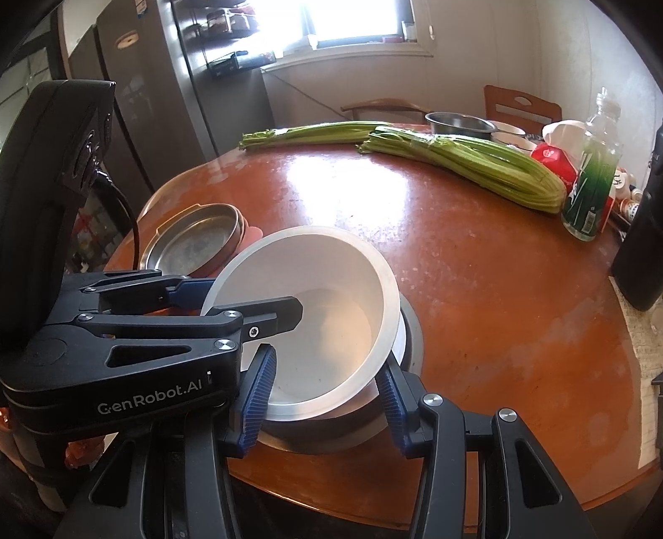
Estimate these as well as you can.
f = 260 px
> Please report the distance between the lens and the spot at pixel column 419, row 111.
1.048 m
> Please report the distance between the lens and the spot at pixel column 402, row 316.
0.170 m
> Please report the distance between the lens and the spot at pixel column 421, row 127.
0.628 m
